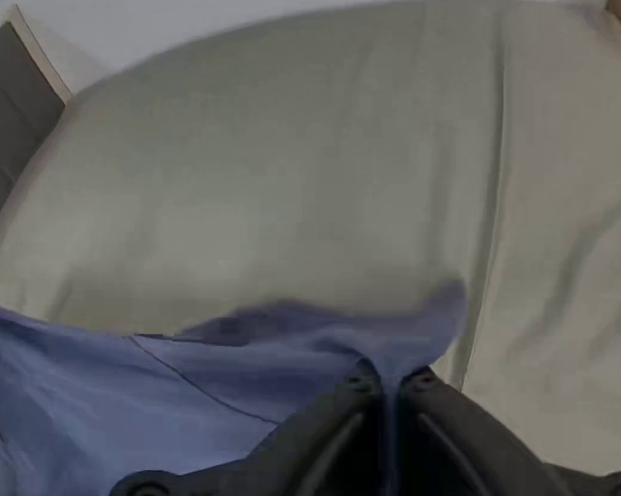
more remote of the spot at (x=414, y=232) and the spot at (x=545, y=281) = the spot at (x=414, y=232)
the spot at (x=435, y=21) depth from viewpoint = 463 mm
the spot at (x=135, y=53) depth (from camera) = 756 mm
